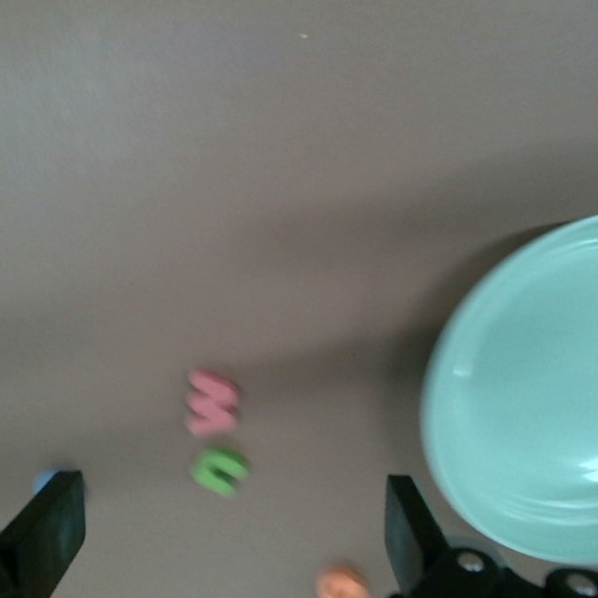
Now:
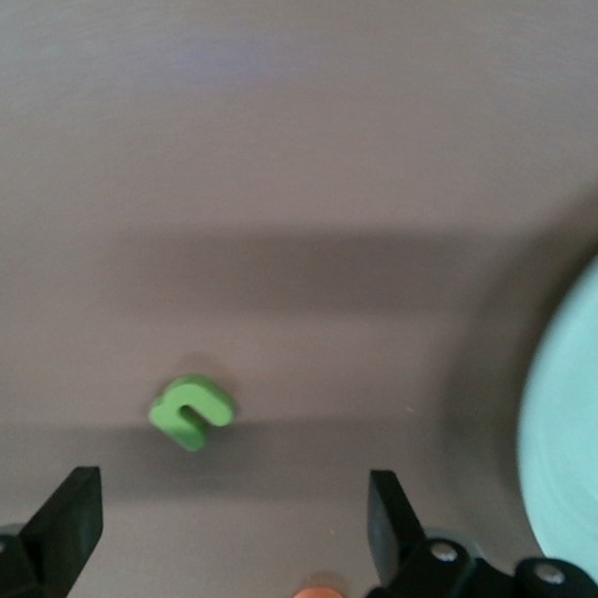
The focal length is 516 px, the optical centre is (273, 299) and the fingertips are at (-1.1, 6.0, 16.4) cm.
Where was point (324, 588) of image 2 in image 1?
[343, 570]
